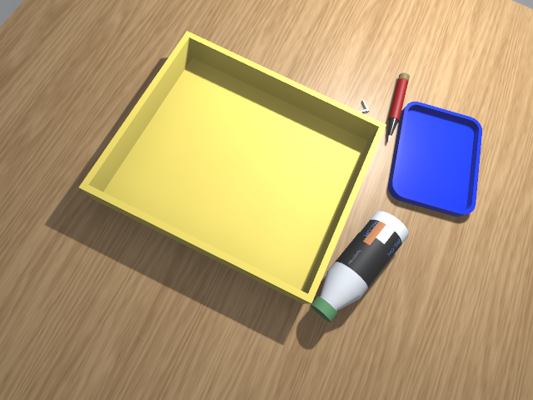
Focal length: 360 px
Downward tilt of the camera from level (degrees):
73 deg
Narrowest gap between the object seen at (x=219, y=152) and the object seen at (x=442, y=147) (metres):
0.033m
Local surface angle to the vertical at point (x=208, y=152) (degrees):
90 deg
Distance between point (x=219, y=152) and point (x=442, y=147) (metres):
0.325m
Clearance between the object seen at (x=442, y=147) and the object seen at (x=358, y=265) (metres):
0.046m
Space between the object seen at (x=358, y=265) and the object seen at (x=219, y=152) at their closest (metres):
0.004m
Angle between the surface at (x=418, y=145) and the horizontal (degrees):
0 deg
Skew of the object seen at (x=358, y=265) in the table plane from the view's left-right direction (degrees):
48 deg
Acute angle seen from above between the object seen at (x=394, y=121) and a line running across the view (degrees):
72 deg
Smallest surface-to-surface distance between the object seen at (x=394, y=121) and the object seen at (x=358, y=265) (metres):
0.116m
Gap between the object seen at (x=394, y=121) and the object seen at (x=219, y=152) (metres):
0.020m
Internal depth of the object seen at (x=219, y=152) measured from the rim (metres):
0.042m
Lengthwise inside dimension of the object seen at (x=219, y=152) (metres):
0.281m
